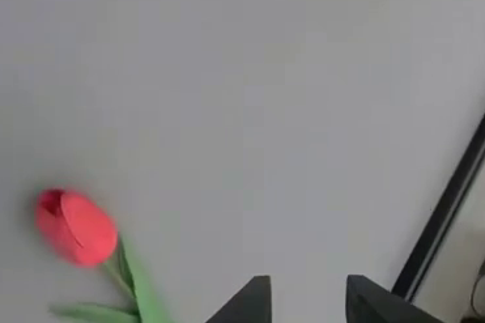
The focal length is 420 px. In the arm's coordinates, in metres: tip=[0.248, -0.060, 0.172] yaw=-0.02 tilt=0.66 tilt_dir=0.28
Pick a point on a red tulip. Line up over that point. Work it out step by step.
Red tulip: pixel (76, 226)
Where the gripper would land: (109, 208)
Gap right in the picture ≈ -0.023 m
Gap up in the picture ≈ -0.005 m
Picture right, in the arm's axes = (cos(yaw), sin(yaw)) = (cos(-0.02), sin(-0.02)) = (1.000, -0.020)
Picture up, in the arm's axes = (-sin(yaw), cos(yaw)) = (0.020, 1.000)
Move = gap right * picture right + gap up * picture up = -0.023 * (1.000, -0.020) + (-0.005) * (0.020, 1.000) = (-0.023, -0.005) m
Goal = tip + move = (0.248, -0.060) + (-0.023, -0.005) = (0.225, -0.065) m
Length of the move = sqrt((-0.023)^2 + (-0.005)^2) = 0.024 m
Lined up before the move (within 0.02 m)? 0.024 >= 0.02, so no
